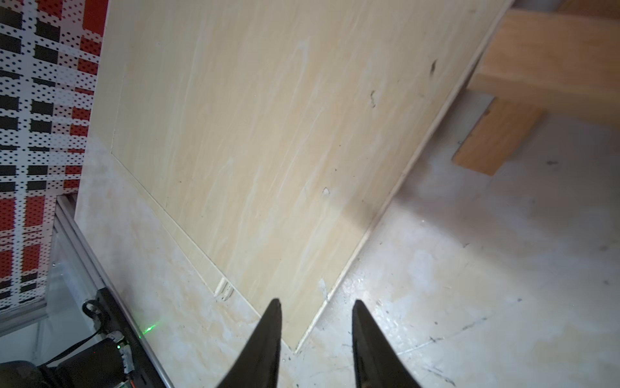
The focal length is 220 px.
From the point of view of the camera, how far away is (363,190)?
133mm

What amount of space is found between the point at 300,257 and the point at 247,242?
0.05 metres

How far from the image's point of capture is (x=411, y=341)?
147 millimetres

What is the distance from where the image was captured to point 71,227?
0.41 meters

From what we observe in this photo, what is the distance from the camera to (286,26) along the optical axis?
0.15 m

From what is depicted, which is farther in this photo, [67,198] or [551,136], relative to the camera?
[67,198]

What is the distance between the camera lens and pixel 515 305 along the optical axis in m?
0.12

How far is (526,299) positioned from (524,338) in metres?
0.02

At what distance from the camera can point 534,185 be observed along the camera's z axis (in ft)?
0.37

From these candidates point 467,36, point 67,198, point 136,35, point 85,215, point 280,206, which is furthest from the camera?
point 67,198

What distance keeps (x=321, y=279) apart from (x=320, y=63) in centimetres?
13.7

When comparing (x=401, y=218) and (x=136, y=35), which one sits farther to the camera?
(x=136, y=35)

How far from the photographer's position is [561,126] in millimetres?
106

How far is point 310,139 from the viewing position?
15.2 centimetres

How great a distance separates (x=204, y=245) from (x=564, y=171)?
0.847 ft

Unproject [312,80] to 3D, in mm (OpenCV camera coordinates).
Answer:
(0, -70, 148)

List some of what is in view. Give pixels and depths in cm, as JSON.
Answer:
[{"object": "easel", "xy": [553, 67], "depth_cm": 7.5}]

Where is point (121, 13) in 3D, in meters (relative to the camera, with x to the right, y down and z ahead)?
(-0.219, -0.190, 0.248)
